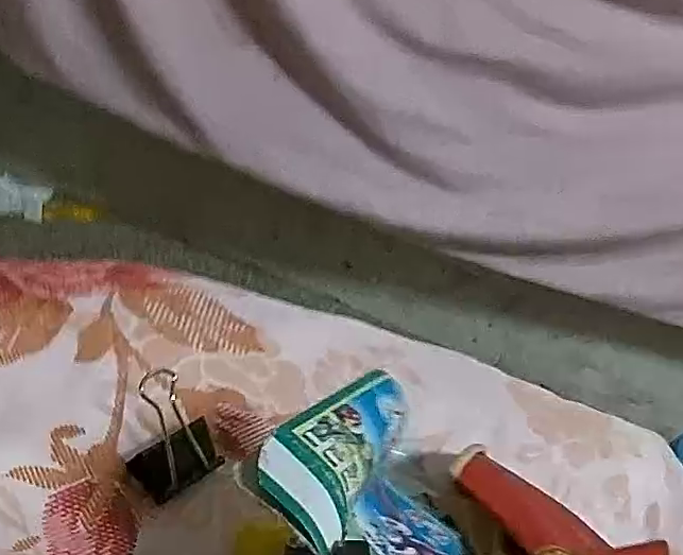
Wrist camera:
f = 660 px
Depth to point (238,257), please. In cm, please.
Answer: Estimated at 114.4 centimeters.
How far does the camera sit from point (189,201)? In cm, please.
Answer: Roughly 108.9 centimeters from the viewpoint.
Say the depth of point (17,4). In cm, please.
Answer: The depth is 77.3 centimeters.
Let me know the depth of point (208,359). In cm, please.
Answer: It's 21.5 centimeters away.
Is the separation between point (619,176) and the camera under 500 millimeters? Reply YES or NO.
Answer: NO
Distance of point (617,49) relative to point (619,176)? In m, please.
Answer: Around 0.200 meters, point to point.
